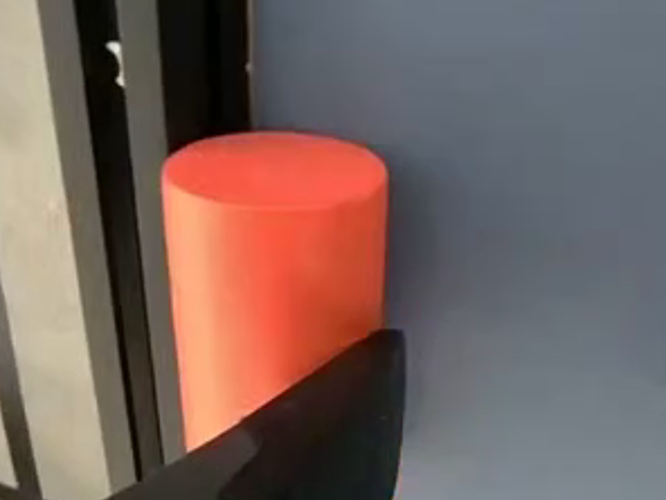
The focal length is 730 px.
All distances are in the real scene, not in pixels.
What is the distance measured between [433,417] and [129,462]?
0.070 metres

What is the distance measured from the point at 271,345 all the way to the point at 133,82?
0.152 feet

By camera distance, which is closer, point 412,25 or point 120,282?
point 412,25

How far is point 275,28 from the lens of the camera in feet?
0.350

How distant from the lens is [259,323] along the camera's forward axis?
0.328 ft

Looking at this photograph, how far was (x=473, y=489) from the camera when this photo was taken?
12.4 centimetres

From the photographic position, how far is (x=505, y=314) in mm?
108

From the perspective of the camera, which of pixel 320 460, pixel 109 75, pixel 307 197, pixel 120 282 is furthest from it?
pixel 120 282

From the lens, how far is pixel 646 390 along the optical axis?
0.333ft

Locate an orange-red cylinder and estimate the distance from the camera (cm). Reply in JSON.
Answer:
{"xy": [273, 284], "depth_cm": 9.7}

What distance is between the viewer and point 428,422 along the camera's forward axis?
12.2cm

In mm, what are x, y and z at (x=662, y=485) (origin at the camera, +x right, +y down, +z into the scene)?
(51, 37, 106)

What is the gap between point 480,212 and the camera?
103 mm

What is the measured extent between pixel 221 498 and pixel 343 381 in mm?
27

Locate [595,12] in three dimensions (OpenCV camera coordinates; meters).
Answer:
(0.032, -0.029, 0.085)

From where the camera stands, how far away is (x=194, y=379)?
0.366ft

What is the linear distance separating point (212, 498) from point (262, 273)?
37 millimetres

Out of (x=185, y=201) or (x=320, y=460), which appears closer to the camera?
(x=320, y=460)
